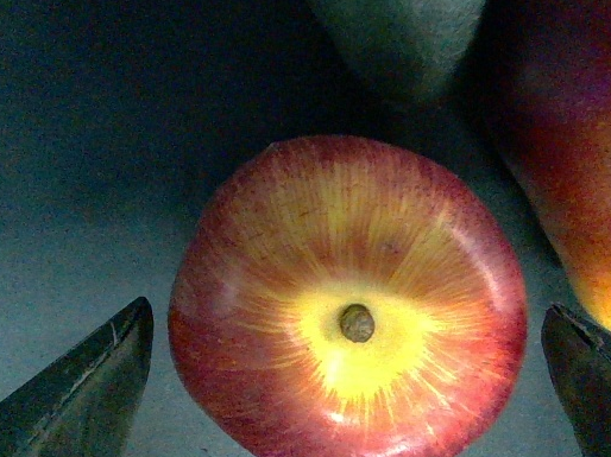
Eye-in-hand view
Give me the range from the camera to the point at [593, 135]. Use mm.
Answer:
107
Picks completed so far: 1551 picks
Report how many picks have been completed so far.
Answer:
1551 picks have been completed so far.
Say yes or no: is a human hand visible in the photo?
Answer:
No, no hand is visible.
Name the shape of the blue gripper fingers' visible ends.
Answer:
The fingers are black, not blue; their ends look rounded.
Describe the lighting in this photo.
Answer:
Dim, with dark shadowy areas.
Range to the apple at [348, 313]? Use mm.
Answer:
88
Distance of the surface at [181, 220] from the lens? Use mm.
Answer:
143
